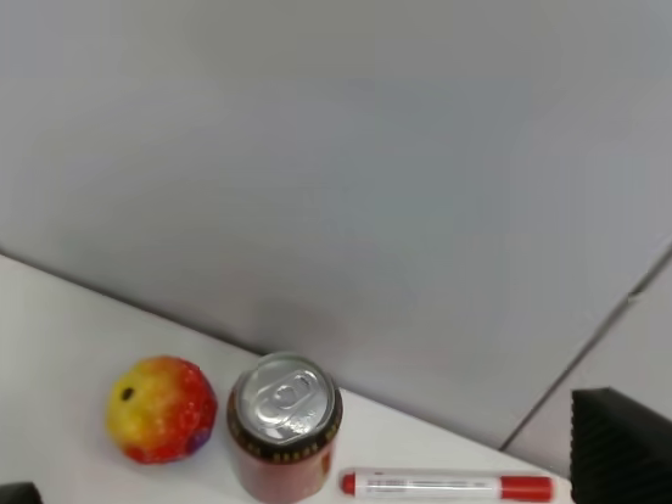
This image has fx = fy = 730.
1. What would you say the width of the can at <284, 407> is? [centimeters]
6.2 centimeters.
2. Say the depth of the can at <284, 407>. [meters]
0.411 meters.
